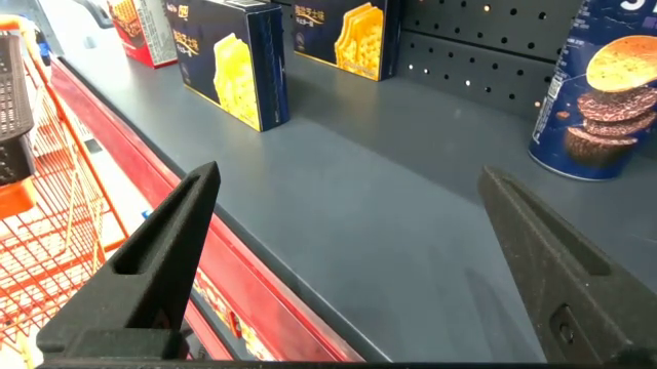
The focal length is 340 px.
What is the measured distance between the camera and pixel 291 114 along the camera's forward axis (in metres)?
0.36

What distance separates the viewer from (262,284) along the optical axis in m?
0.21

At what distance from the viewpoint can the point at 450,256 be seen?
0.22m

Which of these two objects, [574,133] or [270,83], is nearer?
[574,133]

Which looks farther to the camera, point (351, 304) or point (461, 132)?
point (461, 132)

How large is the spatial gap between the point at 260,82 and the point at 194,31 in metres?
0.10

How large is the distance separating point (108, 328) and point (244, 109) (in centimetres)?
29.7

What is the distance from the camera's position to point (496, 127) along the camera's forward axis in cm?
33.8

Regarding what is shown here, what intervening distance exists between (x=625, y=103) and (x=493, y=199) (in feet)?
0.67

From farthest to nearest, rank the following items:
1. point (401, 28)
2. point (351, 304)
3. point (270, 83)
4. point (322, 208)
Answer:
point (401, 28), point (270, 83), point (322, 208), point (351, 304)

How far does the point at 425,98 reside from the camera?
389mm

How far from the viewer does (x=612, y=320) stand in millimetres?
66

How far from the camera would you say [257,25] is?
0.934ft

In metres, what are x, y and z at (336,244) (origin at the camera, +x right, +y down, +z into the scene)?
(0.006, 0.040, 0.228)

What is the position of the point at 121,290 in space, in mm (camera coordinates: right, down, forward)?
(-44, 22, 72)

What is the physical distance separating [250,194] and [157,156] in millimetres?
121

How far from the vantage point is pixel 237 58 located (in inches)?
12.30

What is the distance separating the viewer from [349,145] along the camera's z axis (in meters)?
0.32

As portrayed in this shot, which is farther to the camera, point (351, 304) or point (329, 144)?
point (329, 144)

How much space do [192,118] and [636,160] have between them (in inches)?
16.65

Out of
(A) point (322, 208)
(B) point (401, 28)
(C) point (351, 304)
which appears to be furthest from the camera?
(B) point (401, 28)

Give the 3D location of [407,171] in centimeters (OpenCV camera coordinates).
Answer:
(6.7, -1.2, 28.7)

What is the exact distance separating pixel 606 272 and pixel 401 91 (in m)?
0.35
